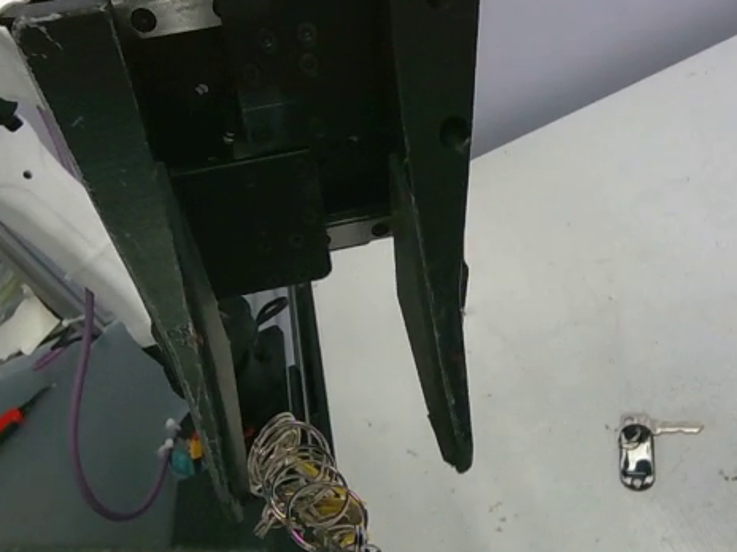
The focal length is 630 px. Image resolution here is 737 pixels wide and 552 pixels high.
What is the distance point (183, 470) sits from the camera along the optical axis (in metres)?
0.593

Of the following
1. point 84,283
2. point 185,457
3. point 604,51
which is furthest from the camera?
point 604,51

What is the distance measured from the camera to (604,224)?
1.961 ft

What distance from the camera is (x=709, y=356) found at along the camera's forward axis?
456 millimetres

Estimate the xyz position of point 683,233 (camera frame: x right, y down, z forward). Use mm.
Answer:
(276, -37, 549)

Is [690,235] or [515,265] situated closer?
[690,235]

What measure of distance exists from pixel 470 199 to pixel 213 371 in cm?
60.0

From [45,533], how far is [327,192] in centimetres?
60.5

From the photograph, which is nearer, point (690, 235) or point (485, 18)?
point (690, 235)

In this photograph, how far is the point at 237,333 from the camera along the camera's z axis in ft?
1.747

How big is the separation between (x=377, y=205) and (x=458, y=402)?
0.065 meters

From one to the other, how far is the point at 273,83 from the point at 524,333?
43.2 centimetres

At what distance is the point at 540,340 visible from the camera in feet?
1.743

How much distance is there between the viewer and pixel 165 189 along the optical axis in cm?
14.3

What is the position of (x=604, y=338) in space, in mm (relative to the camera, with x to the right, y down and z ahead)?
(190, 51, 505)

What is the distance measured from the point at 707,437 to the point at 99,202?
417mm

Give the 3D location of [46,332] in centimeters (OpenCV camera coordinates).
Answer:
(-46.5, 8.2, 89.1)

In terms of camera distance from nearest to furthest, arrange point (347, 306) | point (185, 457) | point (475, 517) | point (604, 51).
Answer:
point (475, 517), point (185, 457), point (347, 306), point (604, 51)

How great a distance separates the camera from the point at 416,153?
143 millimetres

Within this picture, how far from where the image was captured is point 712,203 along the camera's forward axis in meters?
0.559

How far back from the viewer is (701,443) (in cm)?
41.4

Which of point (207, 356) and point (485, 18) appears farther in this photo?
point (485, 18)
